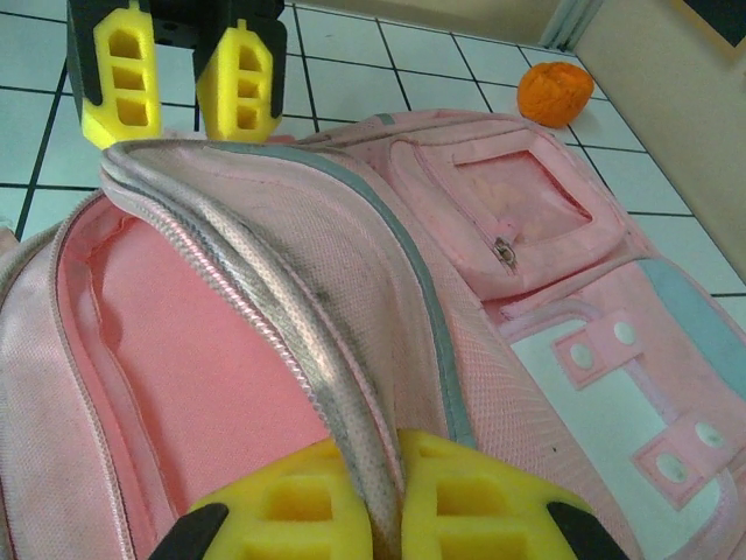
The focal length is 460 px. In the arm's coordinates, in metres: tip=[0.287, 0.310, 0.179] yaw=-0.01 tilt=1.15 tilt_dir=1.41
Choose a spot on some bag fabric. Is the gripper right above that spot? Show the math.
Bag fabric: at (589, 361)
Where the gripper would land: below the image
Offset right in the image ≈ 0.139 m
Offset up in the image ≈ 0.083 m
Image right, in the arm's axes = (cos(yaw), sin(yaw)) = (cos(-0.01), sin(-0.01)) = (1.000, -0.010)
Image up, in the arm's axes = (-sin(yaw), cos(yaw)) = (0.010, 1.000)
Move = offset right × image right + offset up × image up = 0.139 × (1.000, -0.010) + 0.083 × (0.010, 1.000) = (0.140, 0.082) m
Target = tip + move = (0.287, 0.310) + (0.140, 0.082) = (0.427, 0.392) m
Length of the move = √(0.140² + 0.082²) = 0.162 m
Lined up (within 0.02 m)? 0.162 ≥ 0.02, so no
